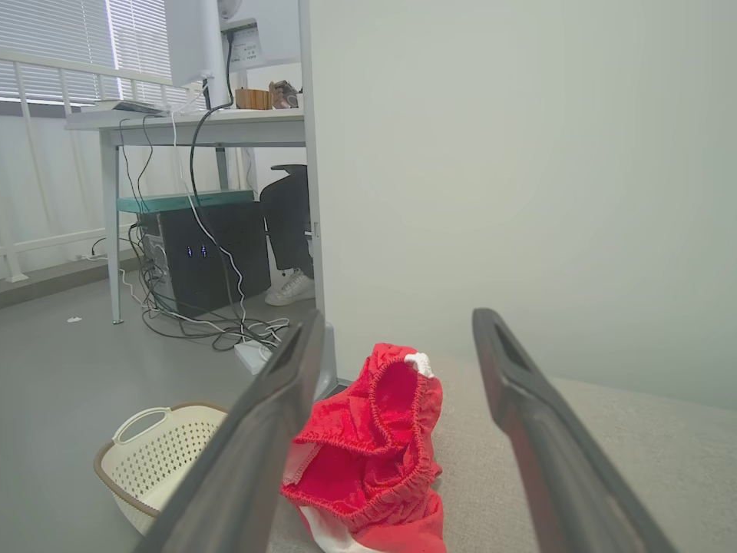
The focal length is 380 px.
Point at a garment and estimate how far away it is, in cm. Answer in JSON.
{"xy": [285, 202], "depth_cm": 166.5}
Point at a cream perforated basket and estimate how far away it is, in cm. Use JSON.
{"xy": [145, 461], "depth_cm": 74.9}
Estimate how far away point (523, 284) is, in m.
0.78
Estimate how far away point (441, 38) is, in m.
0.69
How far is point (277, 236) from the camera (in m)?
1.75
